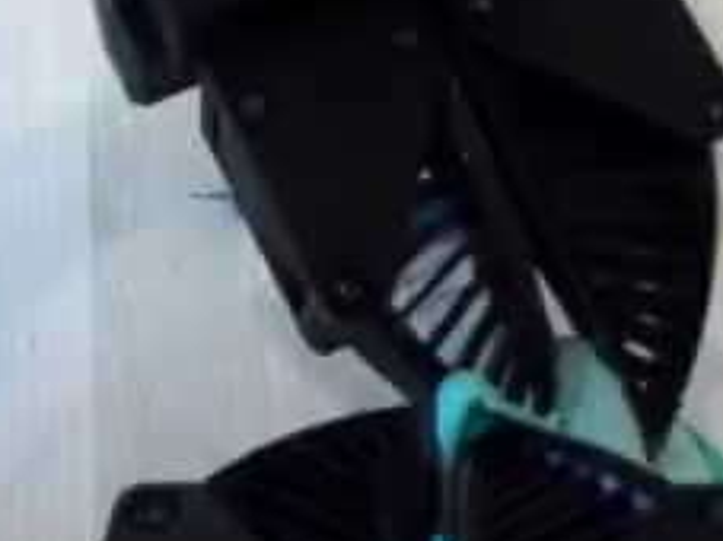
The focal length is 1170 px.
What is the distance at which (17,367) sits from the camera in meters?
0.334

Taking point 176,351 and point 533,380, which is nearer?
point 533,380

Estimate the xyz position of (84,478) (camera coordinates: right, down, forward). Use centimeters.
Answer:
(-7.3, 5.6, 31.3)

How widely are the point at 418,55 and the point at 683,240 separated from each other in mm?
60

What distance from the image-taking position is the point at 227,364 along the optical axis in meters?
0.325

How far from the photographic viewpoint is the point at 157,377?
1.069 feet

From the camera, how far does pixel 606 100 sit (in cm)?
20.6

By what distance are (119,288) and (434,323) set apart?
0.150 m

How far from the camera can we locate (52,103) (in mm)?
383

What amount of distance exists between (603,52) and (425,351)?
0.062m

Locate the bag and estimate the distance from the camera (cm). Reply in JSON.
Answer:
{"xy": [594, 408], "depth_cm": 21.2}

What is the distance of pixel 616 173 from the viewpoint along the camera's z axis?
214 millimetres

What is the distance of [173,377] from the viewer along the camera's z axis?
325 mm

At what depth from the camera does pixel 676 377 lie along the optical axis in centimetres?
21.4

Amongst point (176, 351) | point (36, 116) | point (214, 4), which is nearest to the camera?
point (214, 4)

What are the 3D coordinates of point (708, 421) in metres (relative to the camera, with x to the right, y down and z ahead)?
(0.090, 0.039, 0.295)

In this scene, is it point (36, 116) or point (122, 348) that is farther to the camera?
point (36, 116)

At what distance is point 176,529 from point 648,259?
108mm
